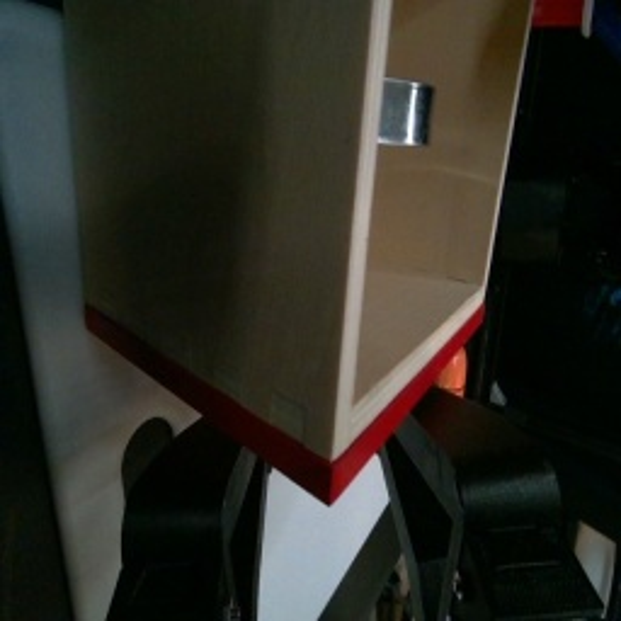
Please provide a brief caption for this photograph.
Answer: Open wooden box above a black gripper
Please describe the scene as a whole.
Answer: A pale wooden box with an open side and a red base edge fills much of the view, and a shiny metal object is visible inside it. Two black gripper fingers appear at the bottom of the frame. The surroundings are dimly lit, with a pale surface on the left and a dark area on the right.
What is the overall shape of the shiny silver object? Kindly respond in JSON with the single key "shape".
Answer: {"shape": "cylindrical"}
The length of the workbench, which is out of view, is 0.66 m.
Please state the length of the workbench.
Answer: 0.66 m
How far into the scene is the point at [377, 435], counting from the camera in centimetres?
Answer: 7.4
Looking at this photo, what's the depth of the point at [90, 229] in centimetres?
Answer: 10.9
The point at [246, 219] is how far from the camera in centimetres?
Answer: 6.6
